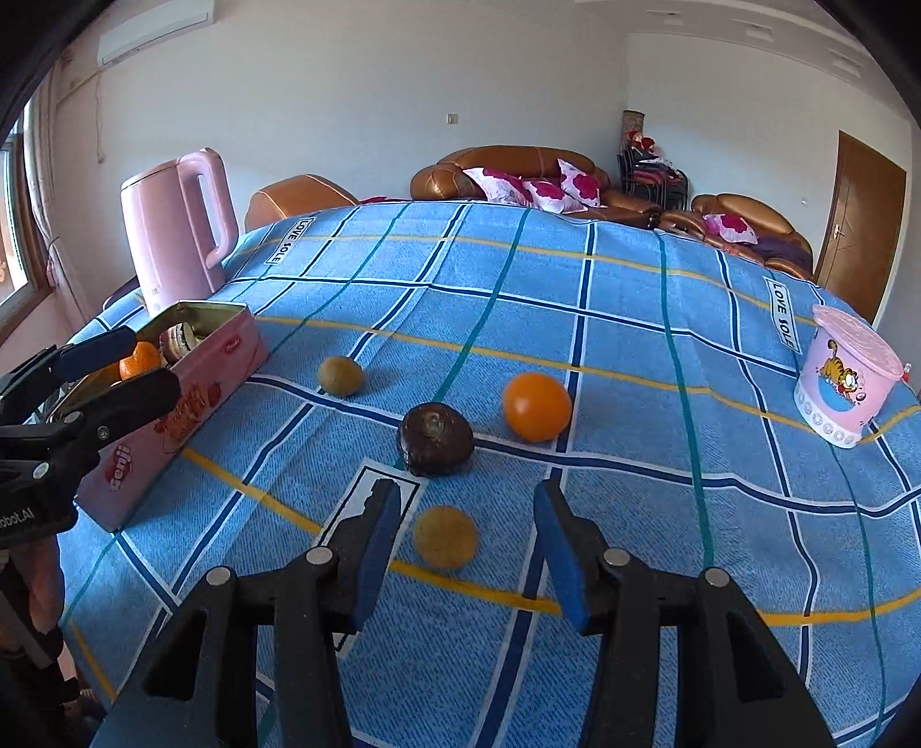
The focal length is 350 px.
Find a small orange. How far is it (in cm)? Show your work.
Pixel: (535, 401)
Edge pixels: (510, 380), (561, 431)
Apparent size = √((561 - 510)² + (431 - 380)²) = 72 px
True size ≈ 3.8 cm
Distance from the camera = focal length · true size / apparent size = 350 · 3.8 / 72 = 18.5 cm
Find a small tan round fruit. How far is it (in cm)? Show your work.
Pixel: (446, 536)
Edge pixels: (412, 534), (478, 540)
Apparent size = √((478 - 412)² + (540 - 534)²) = 66 px
True size ≈ 2.6 cm
Distance from the camera = focal length · true size / apparent size = 350 · 2.6 / 66 = 13.8 cm
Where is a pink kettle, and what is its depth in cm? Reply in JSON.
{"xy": [177, 276], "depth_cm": 33.5}
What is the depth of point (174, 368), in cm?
17.2
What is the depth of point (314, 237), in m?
0.406
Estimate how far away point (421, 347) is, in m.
0.255
